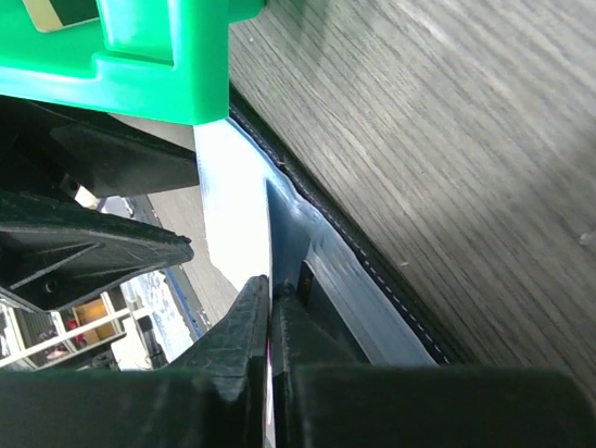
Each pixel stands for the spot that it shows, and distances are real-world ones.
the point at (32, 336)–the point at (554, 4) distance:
4207 millimeters.
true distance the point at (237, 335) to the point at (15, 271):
144 millimeters.
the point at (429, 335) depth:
111 millimeters.
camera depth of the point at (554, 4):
63 millimeters.
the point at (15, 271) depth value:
192 millimeters.
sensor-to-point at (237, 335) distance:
96 millimeters.
